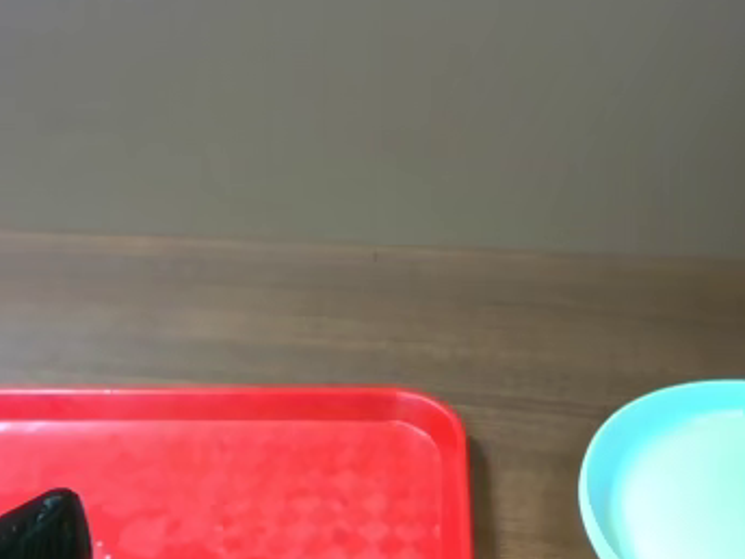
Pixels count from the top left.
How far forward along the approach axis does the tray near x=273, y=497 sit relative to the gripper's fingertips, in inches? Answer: about 7.9 inches
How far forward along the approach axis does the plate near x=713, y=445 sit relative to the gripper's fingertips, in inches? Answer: about 8.9 inches
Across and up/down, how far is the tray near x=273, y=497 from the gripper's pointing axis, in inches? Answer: 3.0 inches to the left / 7.1 inches down
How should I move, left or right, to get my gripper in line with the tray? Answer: left
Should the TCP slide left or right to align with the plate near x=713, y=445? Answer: right
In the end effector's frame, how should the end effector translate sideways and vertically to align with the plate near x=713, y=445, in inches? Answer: 5.9 inches to the right / 6.6 inches down
